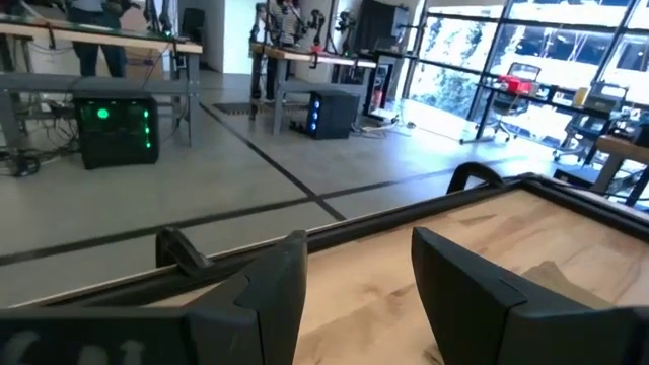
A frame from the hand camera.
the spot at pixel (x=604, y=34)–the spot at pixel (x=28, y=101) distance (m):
5.26
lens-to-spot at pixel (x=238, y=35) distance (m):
5.64
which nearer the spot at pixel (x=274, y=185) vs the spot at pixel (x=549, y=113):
spot at pixel (x=274, y=185)
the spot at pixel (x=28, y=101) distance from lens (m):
2.17
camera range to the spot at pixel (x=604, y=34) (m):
3.50
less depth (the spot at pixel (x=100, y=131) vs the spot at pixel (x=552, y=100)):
spot at pixel (x=100, y=131)
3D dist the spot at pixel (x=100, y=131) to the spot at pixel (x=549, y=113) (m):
4.52
